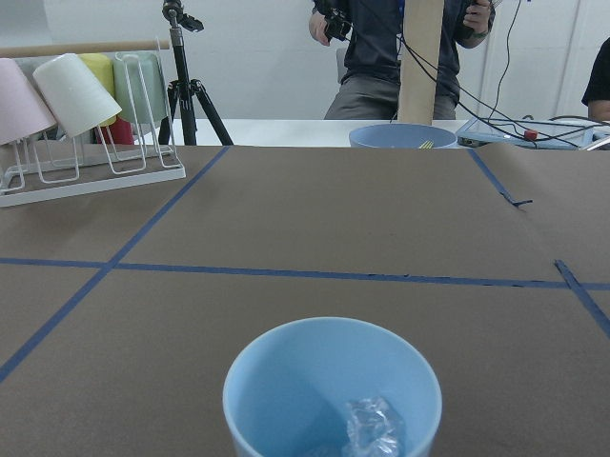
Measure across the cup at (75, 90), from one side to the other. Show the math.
True size: about 6.3 cm
Opposite edges: (50, 107), (96, 78)
Size in pixels = sqrt((96 - 50)^2 + (107 - 78)^2) = 54 px
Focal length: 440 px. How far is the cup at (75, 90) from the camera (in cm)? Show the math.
Depth = focal length * true size / size in pixels = 440 * 6.3 / 54 = 51.3 cm
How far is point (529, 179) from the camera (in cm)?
58.4
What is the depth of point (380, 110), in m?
1.511
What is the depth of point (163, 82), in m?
0.621
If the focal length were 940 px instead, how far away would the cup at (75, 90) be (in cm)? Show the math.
Depth = focal length * true size / size in pixels = 940 * 6.3 / 54 = 109.7 cm
